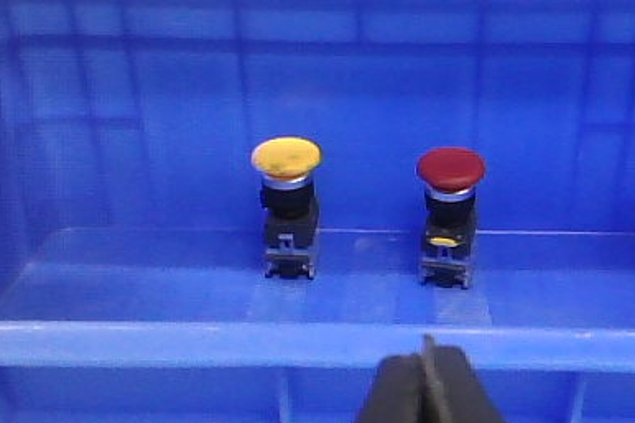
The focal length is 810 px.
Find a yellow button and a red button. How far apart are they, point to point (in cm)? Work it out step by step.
Yellow button: pixel (283, 157), depth: about 45.1 cm
Red button: pixel (443, 168), depth: about 44.5 cm
Offset across the image: about 8.9 cm
Depth offset = 45.1 - 44.5 = 0.6 cm
Total distance = sqrt(offset across the image^2 + depth offset^2) = sqrt(8.9^2 + 0.6^2) = 8.9 cm
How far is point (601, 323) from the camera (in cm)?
45.0
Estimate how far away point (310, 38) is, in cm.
46.2
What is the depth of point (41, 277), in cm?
47.7
